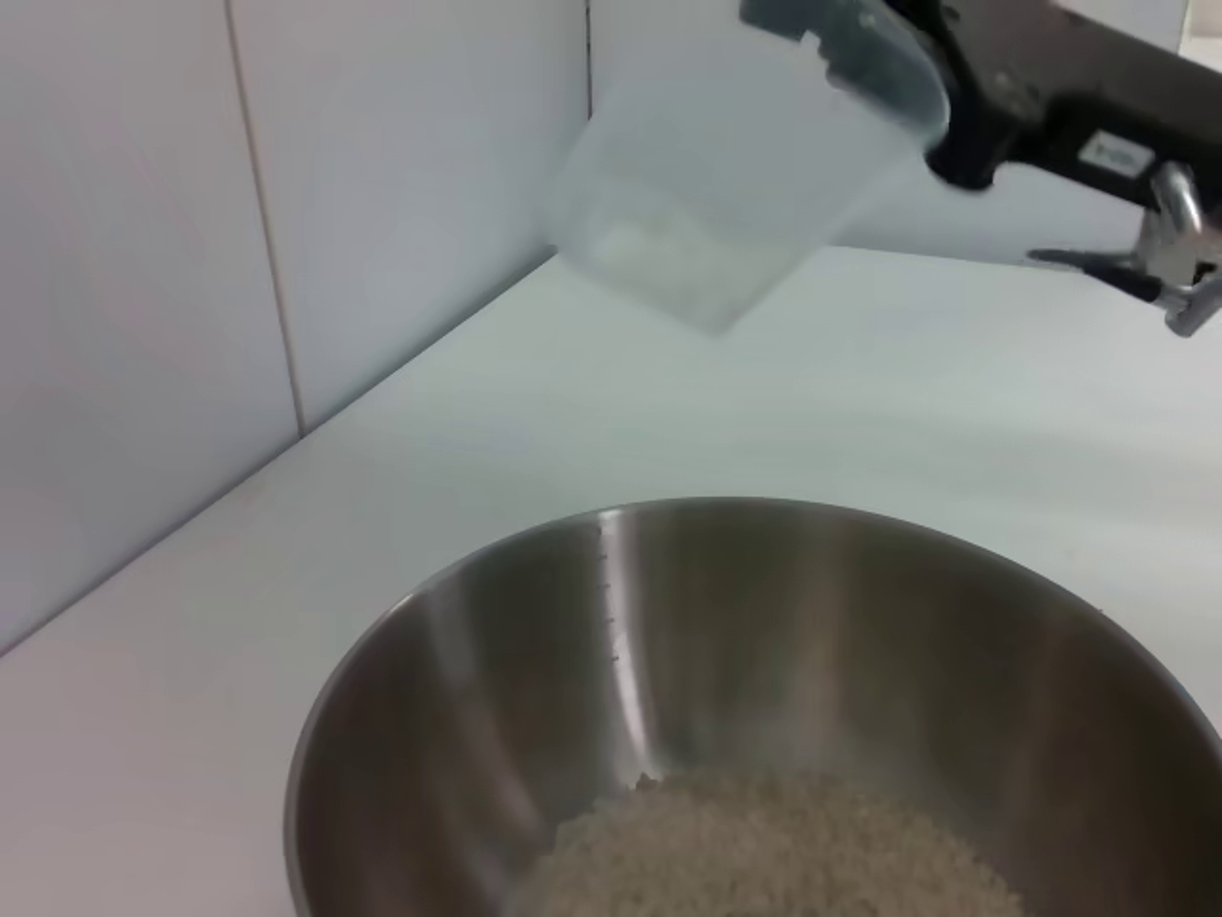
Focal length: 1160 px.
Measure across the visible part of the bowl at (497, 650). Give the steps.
True span ≈ 22.1 cm
Opposite edges: (314, 706), (1198, 706)
Span in pixels = 1198 - 314 = 884 px
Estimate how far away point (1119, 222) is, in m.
0.78
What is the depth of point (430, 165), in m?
0.68
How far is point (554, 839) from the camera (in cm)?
36.2
